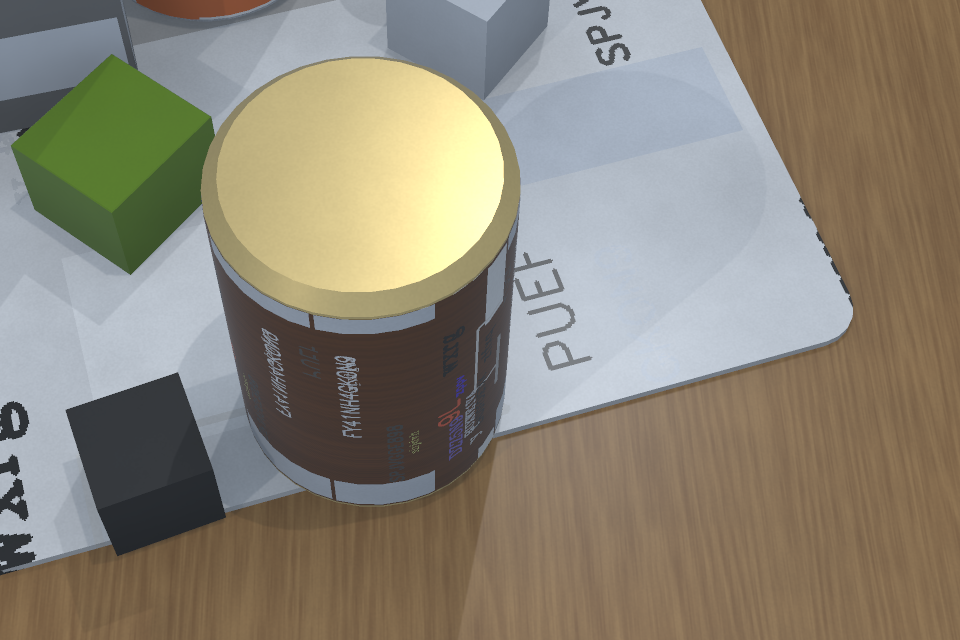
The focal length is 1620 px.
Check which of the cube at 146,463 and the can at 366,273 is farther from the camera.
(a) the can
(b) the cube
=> (b)
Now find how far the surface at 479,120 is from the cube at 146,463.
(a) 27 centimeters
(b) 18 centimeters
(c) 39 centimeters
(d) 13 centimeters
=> (d)
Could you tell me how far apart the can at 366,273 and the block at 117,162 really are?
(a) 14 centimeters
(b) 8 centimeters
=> (a)
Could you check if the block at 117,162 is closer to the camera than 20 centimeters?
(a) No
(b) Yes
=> (a)
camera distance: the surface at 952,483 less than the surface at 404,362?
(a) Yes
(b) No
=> (b)
